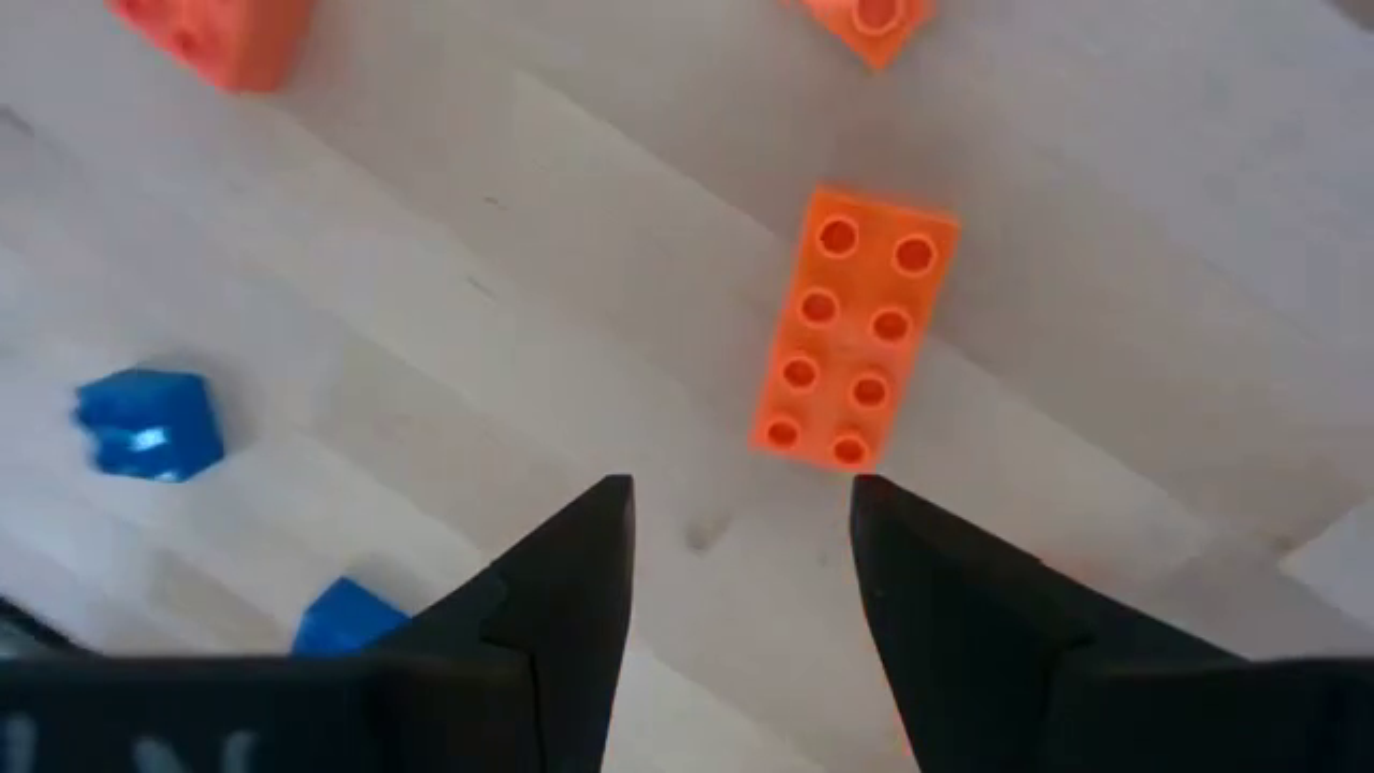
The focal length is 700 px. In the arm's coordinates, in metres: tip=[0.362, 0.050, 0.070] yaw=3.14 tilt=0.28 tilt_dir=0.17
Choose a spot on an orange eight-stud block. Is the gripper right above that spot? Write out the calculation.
Orange eight-stud block: at (853, 325)
Spot straight below the gripper: (800, 367)
Error right in the picture ~ 0.011 m
Error up in the picture ~ 0.010 m
Picture right, in the arm's axes = (cos(yaw), sin(yaw)) = (cos(3.14), sin(3.14)) = (-1.000, 0.002)
Picture up, in the arm's axes = (-sin(yaw), cos(yaw)) = (-0.002, -1.000)
Move = error right * picture right + error up * picture up = 0.011 * (-1.000, 0.002) + 0.010 * (-0.002, -1.000) = (-0.011, -0.010) m
New position = tip + move = (0.362, 0.050) + (-0.011, -0.010) = (0.351, 0.040) m
Distance to move = sqrt((-0.011)**2 + (-0.010)**2) = 0.015 m
Lined up (within 0.02 m)? 0.015 < 0.02, so yes
